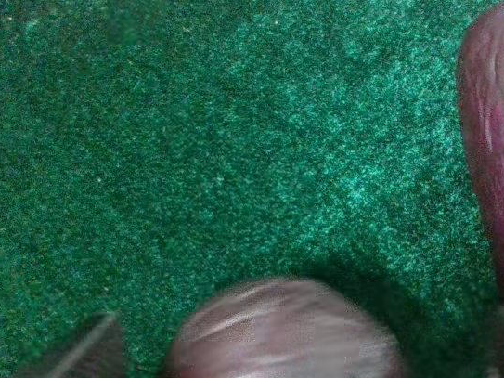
Horizontal and vertical move so the jaws point at the ball seen at 285,343? Give it in cm.
Answer: 0.4 cm left, 0.5 cm up
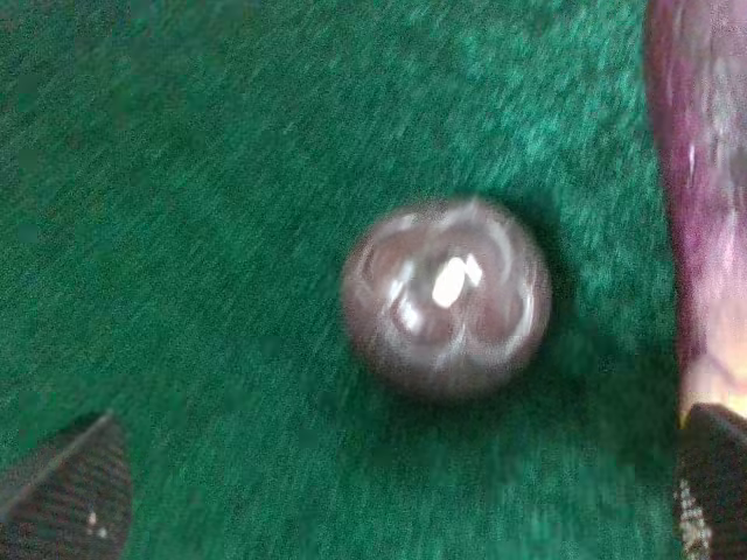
Horizontal and vertical move so the jaws point at the fruit seen at 446,295? Give it in cm.
Answer: 1.4 cm right, 0.2 cm up
